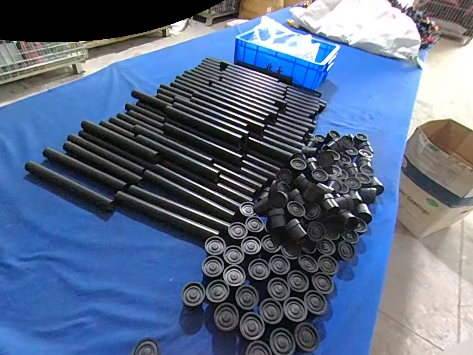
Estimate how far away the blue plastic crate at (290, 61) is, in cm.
98.7
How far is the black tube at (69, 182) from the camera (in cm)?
53.1
